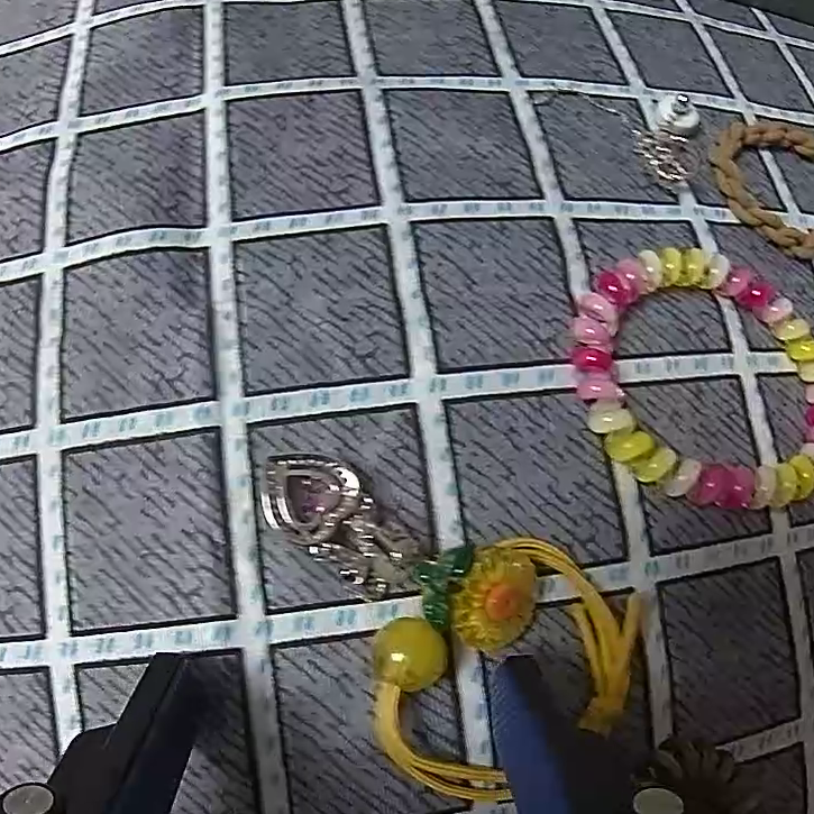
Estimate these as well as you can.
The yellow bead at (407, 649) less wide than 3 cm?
yes
